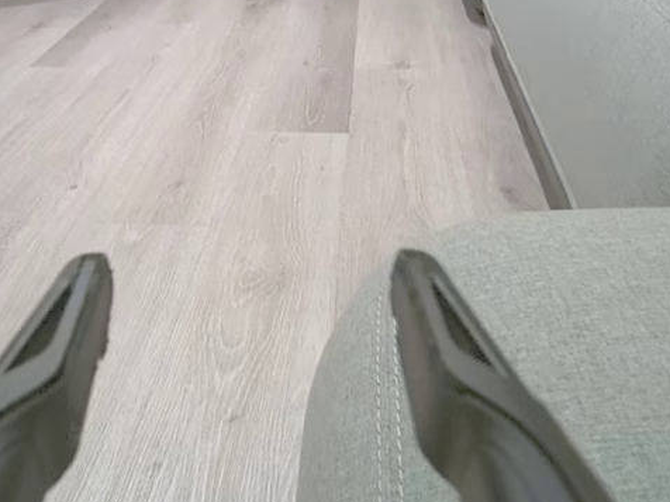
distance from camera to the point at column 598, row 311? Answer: Somewhere near 30.6 cm.
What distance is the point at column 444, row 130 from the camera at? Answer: I'd say 120.5 cm.
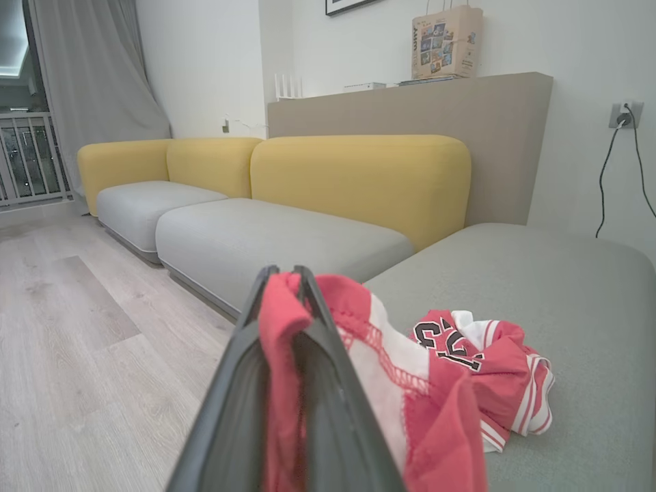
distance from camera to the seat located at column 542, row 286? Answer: Somewhere near 79.4 cm.
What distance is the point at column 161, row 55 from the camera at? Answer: I'd say 295.9 cm.
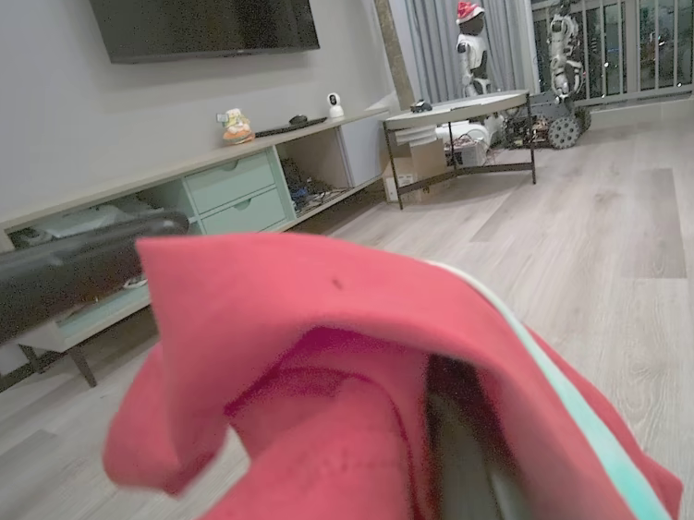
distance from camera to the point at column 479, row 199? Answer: Somewhere near 226.6 cm.
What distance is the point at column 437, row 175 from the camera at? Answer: I'd say 253.1 cm.
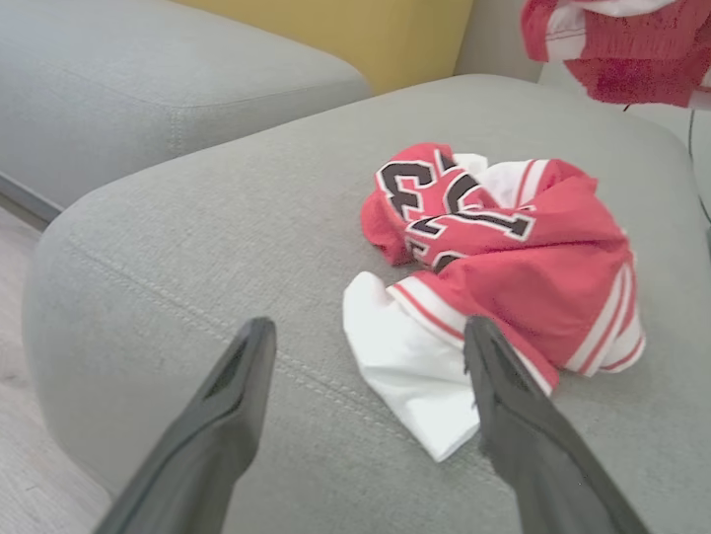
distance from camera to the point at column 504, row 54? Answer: Somewhere near 112.8 cm.
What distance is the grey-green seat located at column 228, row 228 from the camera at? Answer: I'd say 36.8 cm.
